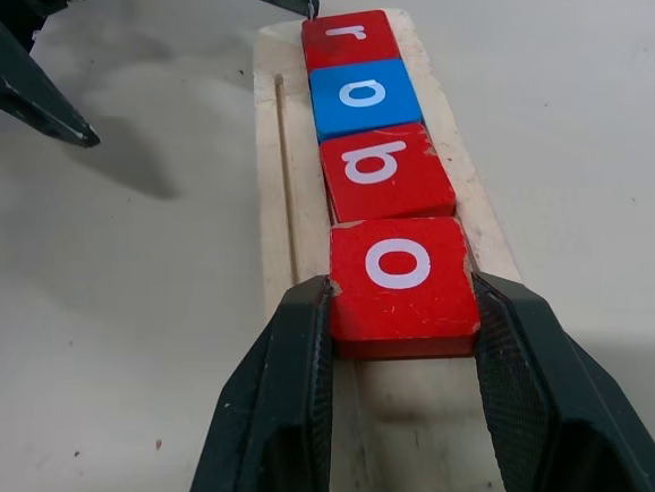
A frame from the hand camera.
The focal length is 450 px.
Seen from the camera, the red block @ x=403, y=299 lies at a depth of 3.6 in.
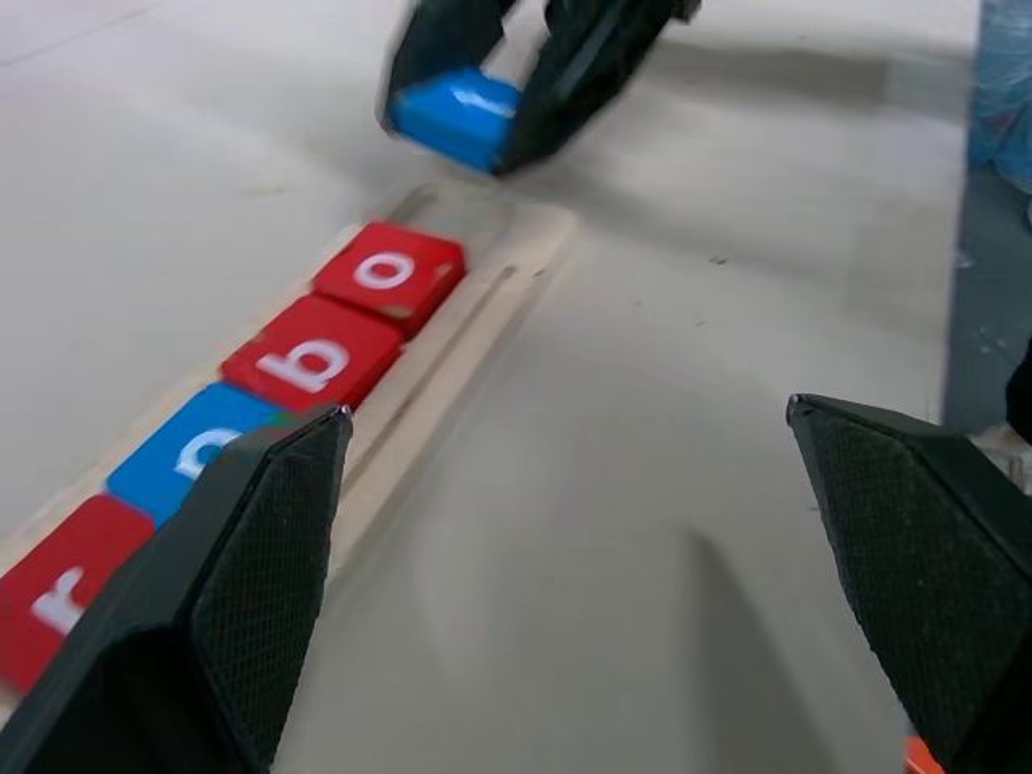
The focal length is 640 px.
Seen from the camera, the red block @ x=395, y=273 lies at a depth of 6.6 in.
